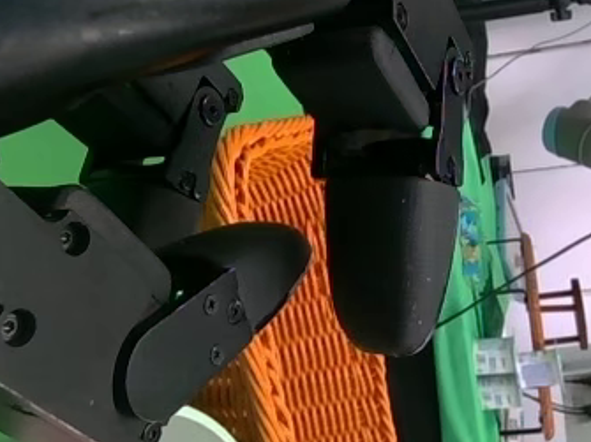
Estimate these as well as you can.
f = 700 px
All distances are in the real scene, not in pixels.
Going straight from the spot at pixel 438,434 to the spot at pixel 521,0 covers 0.6 m.
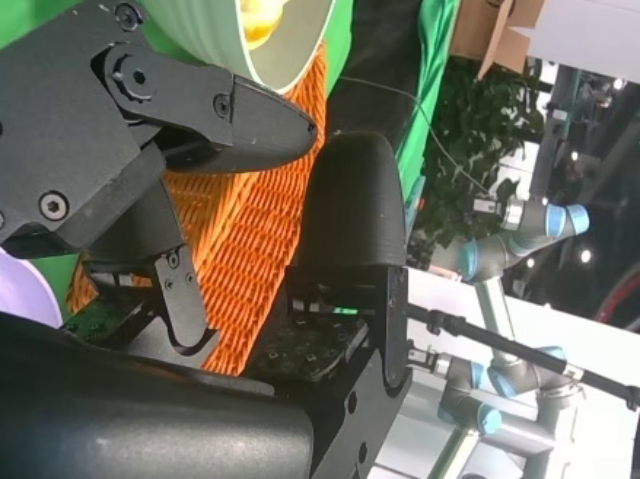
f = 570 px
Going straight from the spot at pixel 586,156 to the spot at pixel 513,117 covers 2.0 m.
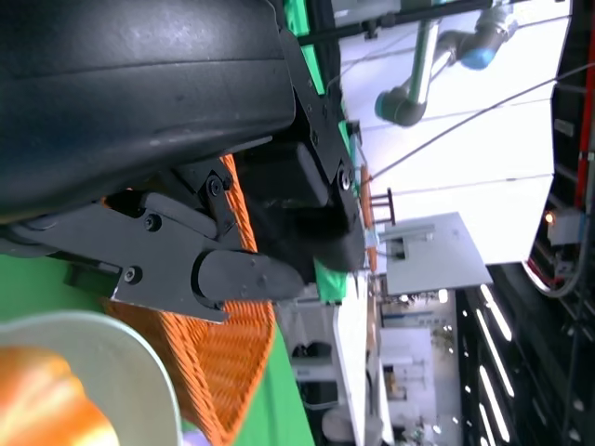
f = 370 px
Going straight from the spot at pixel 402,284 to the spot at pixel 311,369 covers 0.4 m.
